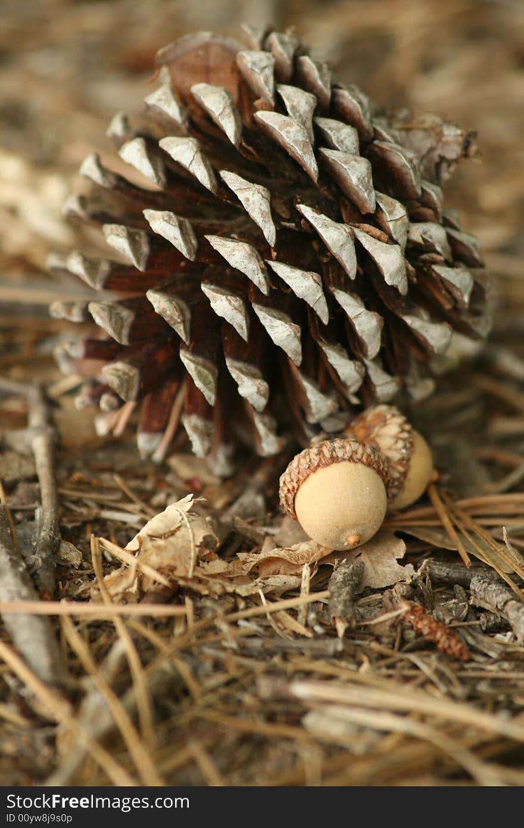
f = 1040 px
Input: Edge to edge, how wide is the open pine cone @ column 267, row 252? Measure in centimeters. Answer in a sentence.
Output: To grasp the open pine cone @ column 267, row 252, the gripper must open about 7.3 cm.
Input: I'd like the distance from the camera to the crumpled dry leaf @ column 167, row 549. Measure in centimeters. Answer in a sentence.
Output: From the viewpoint of this photo, the crumpled dry leaf @ column 167, row 549 is 16.6 cm away.
